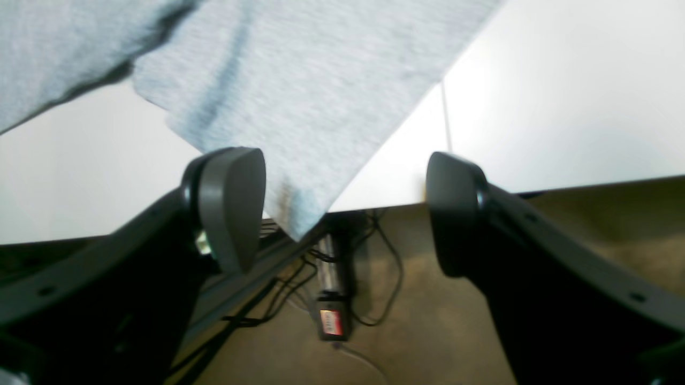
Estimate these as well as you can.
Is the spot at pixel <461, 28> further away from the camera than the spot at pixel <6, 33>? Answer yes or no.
No
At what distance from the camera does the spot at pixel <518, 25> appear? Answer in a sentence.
It's roughly 14 cm from the lens.
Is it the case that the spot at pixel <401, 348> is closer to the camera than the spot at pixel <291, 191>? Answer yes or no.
No
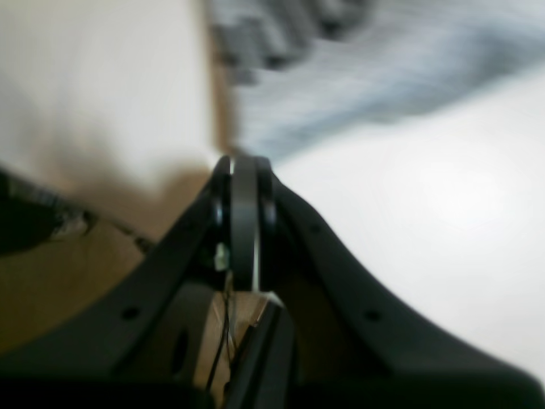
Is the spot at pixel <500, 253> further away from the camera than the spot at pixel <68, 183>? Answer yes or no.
No
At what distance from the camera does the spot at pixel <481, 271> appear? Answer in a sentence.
It's roughly 15 cm from the lens.
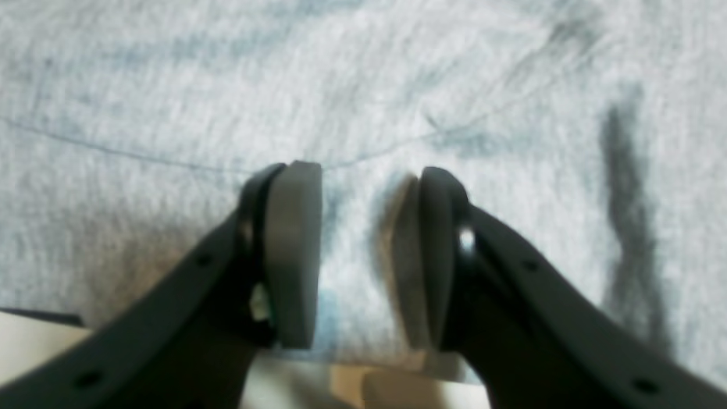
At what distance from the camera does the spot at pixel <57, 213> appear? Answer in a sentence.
It's roughly 11 cm from the lens.
